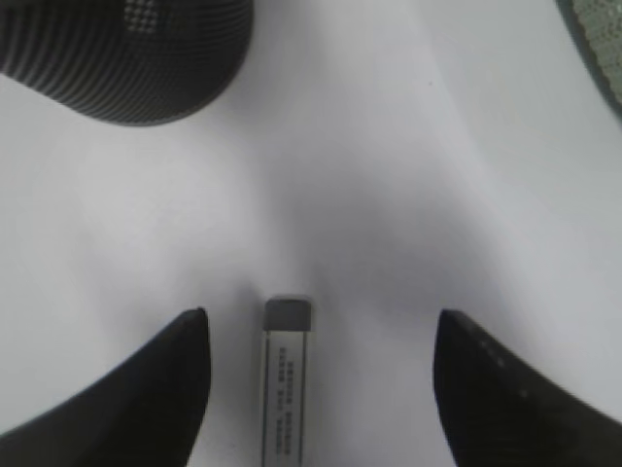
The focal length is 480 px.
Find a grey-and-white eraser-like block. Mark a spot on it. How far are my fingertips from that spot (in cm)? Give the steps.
Where the fingertips would meet: at (321, 357), depth ≈ 12.0 cm
Grey-and-white eraser-like block: at (288, 313), depth ≈ 15.4 cm
Forward = object depth - fingertip depth = 15.4 - 12.0 = 3.4 cm
Right of the fingertips ≈ -1.0 cm
Down from the fingertips ≈ -0.4 cm
Total distance = √(forward² + right² + down²) = √(3.4² + (-1.0)² + (-0.4)²) = 3.6 cm
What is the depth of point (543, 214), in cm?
17.2
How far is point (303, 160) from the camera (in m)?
0.163
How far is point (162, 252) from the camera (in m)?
0.158
